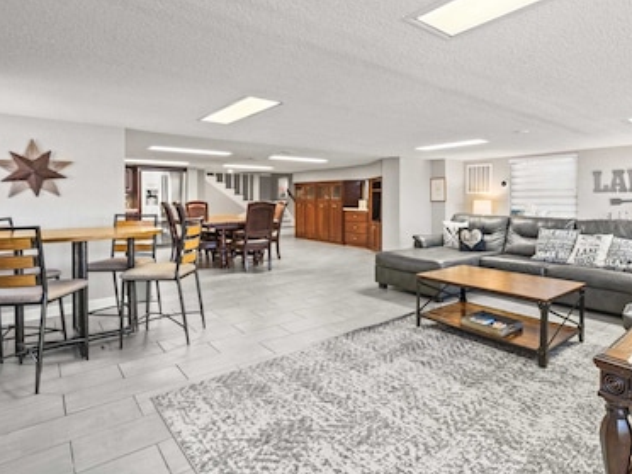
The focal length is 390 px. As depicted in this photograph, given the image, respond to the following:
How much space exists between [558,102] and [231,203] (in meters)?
11.1

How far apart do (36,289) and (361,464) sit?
2442 millimetres

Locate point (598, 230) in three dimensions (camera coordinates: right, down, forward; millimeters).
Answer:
(3533, -76, 4267)

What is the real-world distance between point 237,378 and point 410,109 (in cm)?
262

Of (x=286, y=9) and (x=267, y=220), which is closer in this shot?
(x=286, y=9)

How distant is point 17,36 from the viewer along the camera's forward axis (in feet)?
7.69

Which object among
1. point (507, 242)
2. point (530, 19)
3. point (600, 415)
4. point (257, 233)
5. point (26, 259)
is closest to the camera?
point (530, 19)

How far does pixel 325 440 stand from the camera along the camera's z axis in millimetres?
2133

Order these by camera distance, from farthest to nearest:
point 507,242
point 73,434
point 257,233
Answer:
point 257,233
point 507,242
point 73,434

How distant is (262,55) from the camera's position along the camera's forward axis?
7.72 feet

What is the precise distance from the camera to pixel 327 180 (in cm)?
1104

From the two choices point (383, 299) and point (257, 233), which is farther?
point (257, 233)

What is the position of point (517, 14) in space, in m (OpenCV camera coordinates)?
(0.92, -1.02, 1.54)

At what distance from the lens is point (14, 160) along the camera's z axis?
15.3ft

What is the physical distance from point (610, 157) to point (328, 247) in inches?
261

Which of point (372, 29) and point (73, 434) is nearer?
point (372, 29)

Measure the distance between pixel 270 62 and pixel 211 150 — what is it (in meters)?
5.43

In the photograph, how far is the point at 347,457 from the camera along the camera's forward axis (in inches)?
78.0

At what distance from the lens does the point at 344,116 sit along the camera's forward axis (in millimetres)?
3961

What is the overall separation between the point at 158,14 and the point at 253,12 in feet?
1.45

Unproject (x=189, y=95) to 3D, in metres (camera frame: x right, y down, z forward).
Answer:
(-0.97, -1.19, 3.44)

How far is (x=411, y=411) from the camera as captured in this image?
7.51ft

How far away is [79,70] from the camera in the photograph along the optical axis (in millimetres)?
2884
